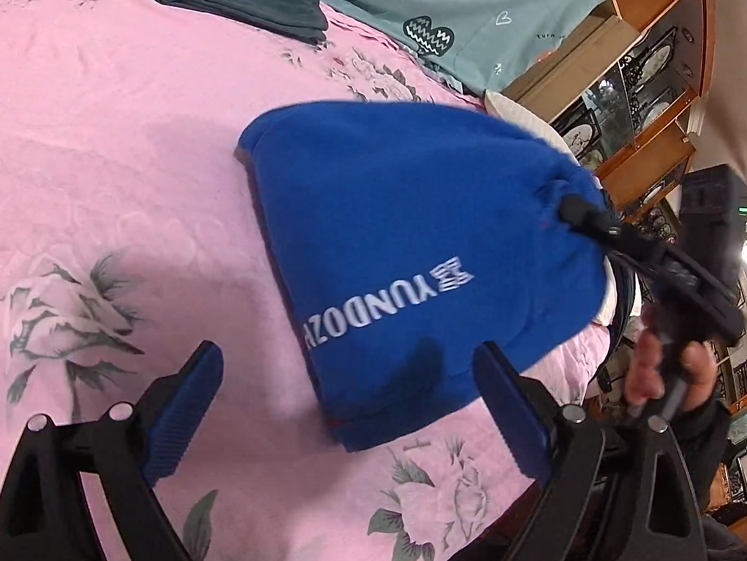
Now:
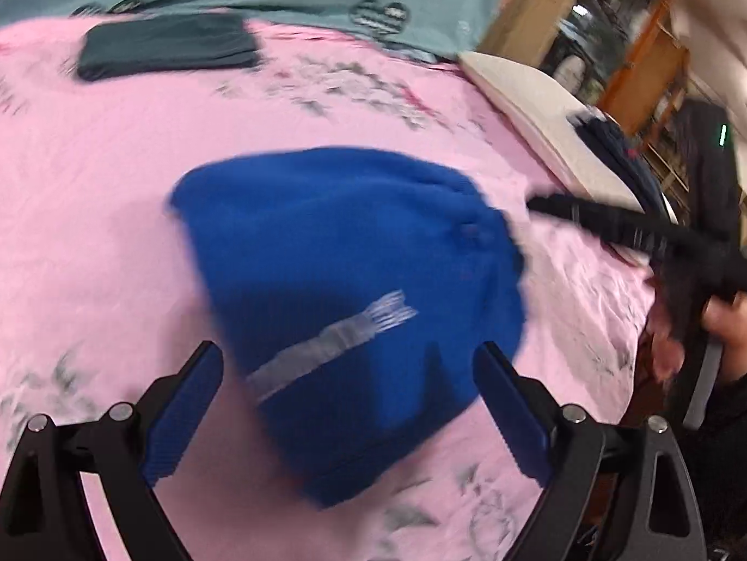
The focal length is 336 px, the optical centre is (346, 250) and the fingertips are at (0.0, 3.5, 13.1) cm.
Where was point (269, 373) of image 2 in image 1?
[331, 317]
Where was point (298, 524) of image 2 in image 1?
[328, 464]
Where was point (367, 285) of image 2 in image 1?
[433, 250]
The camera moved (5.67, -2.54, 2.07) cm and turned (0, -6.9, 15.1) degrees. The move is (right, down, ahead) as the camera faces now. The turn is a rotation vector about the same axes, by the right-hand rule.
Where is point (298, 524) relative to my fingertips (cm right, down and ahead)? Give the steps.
Same point in image 1: (328, 464)
Lens distortion: too large to triangulate
Depth by eye ≈ 11.9 cm
Right of the camera ≈ -2.3 cm
Down from the camera ≈ 13.0 cm
From the fingertips = (right, down, depth) - fingertips = (-2.3, 13.0, 11.9) - (0.0, 3.5, 13.1) = (-2.3, 9.5, -1.2) cm
Between the fingers? no
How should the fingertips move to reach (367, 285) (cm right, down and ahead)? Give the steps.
Same point in image 1: (433, 250)
Lens distortion: small
Without the rotation = (433, 250) rotated by (0, 6.9, -15.1) degrees = (474, 221)
Disparity in x = 474 - 367 = 107 px
Pixels from centre = 474 - 346 = 128 px
Depth = (focal length · move right - pixels from centre · move ahead) / disparity = (336 · 5.67 - 128 · 2.07) / 107 = (1905.12 - 264.96) / 107 = 1640.16 / 107 = 15.3 cm
Right of the camera = (x - centre x) · depth / focal length = (367 - 346) · 15.3 / 336 = 1.0 cm
Down from the camera = (y - centre y) · depth / focal length = (285 - 250) · 15.3 / 336 = 1.6 cm
From the fingertips = (right, down, depth) - fingertips = (1.0, 1.6, 15.3) - (0.0, 3.5, 13.1) = (1.0, -1.9, 2.2) cm
Between the fingers? no
